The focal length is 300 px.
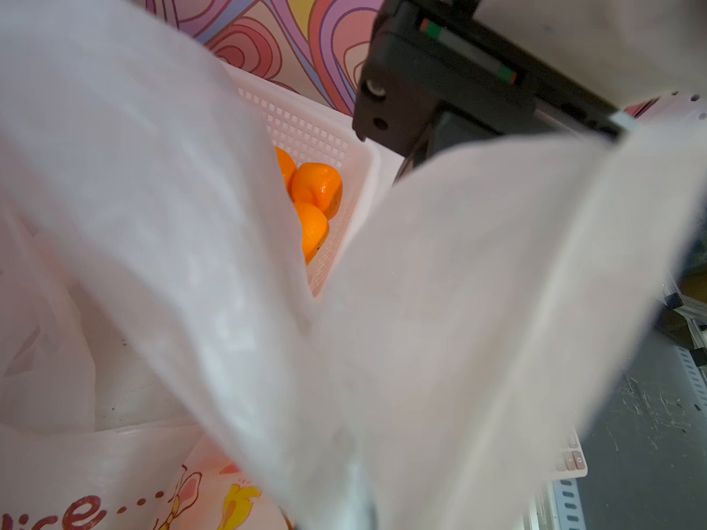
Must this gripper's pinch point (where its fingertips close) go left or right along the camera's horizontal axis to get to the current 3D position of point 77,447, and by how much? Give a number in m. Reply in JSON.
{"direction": "left", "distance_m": 0.226}

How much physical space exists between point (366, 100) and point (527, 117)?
47mm

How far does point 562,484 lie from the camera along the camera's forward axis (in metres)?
0.344

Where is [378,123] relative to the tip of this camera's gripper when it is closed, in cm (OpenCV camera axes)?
(0.0, -9.4, 0.5)

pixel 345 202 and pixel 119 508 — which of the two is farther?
pixel 345 202

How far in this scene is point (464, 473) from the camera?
6.0 cm

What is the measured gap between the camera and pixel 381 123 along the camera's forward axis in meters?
0.100

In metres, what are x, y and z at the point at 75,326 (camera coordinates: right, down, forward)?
(-0.244, 0.050, 0.288)

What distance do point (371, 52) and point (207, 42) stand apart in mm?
704

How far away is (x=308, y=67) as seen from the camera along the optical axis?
603mm

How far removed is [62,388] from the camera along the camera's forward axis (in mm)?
269

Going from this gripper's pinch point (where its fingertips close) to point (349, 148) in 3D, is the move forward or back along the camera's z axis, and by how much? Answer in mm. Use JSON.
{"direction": "forward", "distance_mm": 312}

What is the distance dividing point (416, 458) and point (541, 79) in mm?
98

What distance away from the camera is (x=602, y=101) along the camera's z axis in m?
0.079

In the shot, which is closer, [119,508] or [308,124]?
[119,508]

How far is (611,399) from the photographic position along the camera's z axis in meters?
0.427

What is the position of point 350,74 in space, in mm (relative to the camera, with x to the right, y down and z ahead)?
(-3, -358, 594)

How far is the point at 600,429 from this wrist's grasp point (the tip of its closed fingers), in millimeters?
490

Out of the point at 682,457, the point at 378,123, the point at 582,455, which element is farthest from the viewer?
the point at 682,457

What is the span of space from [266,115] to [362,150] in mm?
138

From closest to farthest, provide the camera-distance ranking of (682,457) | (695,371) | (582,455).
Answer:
(582,455)
(682,457)
(695,371)

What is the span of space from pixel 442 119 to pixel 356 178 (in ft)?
1.067

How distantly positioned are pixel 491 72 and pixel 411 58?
23 mm

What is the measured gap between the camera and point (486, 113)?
78 mm

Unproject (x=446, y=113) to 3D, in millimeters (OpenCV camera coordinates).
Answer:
(26, -39, 79)

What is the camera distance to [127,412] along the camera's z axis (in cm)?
28.0

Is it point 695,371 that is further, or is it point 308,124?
point 695,371
